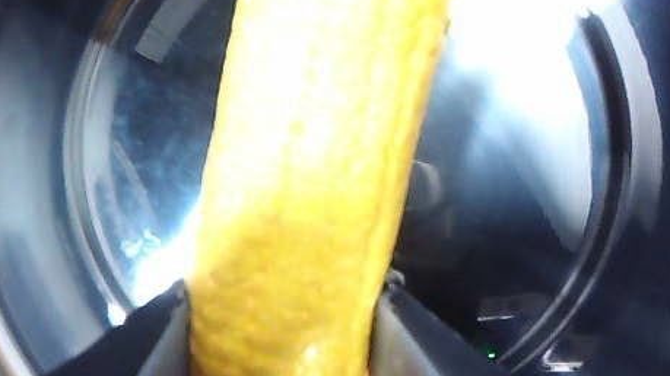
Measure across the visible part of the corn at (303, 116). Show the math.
True size ≈ 3.5 cm
Edges: (217, 101), (417, 136)
Size in the image = √((417 − 217)² + (136 − 101)²) = 203 px
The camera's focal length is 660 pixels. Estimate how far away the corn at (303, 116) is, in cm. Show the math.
Distance = focal length × true size / size in the image = 660 × 3.5 / 203 = 11.4 cm
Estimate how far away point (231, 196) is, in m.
0.11
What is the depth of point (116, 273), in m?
0.18
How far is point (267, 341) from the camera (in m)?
0.11
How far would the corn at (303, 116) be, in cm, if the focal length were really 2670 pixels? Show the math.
Distance = focal length × true size / size in the image = 2670 × 3.5 / 203 = 46.0 cm
